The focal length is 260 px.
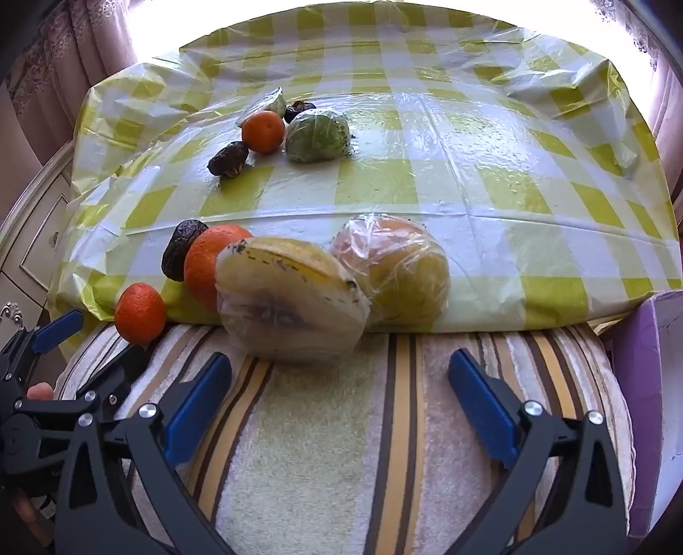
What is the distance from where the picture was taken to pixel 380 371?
10.5cm

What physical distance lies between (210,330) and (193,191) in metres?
0.15

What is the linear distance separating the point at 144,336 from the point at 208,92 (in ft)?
1.70

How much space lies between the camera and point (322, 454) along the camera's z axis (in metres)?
0.08

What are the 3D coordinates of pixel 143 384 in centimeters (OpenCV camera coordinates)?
(-10.5, 5.5, 10.3)

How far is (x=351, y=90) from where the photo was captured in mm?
302

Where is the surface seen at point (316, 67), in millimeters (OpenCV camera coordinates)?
(-46, -407, 378)

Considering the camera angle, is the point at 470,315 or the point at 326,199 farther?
the point at 326,199

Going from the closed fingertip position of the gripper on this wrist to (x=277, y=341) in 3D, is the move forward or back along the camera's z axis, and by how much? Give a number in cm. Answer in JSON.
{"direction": "back", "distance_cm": 2.8}

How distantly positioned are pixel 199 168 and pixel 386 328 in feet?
0.81

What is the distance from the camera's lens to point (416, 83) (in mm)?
309

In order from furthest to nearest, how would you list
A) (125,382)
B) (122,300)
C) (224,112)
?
(224,112)
(122,300)
(125,382)

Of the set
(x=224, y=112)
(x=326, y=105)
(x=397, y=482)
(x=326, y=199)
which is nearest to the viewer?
(x=397, y=482)

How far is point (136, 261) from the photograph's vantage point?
17.2 centimetres

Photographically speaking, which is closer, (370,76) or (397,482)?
(397,482)

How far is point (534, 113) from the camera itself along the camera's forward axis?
255 millimetres

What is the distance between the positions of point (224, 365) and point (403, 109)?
11.81 inches

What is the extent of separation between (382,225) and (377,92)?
29.2 cm

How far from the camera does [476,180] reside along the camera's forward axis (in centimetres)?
17.1

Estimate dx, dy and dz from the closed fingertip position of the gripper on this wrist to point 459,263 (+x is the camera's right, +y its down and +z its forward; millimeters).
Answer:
(65, -46, 6)

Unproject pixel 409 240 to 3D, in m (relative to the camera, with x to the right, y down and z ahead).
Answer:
(0.029, -0.018, 0.109)

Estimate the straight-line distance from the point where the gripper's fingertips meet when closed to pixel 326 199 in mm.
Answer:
103

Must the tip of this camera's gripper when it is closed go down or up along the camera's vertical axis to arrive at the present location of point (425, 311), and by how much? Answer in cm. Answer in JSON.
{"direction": "up", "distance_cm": 2.4}

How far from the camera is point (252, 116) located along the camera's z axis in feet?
0.64

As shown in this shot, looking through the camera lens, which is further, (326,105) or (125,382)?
(326,105)

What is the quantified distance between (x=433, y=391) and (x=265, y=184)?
0.604ft

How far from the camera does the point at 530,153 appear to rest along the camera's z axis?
0.19m
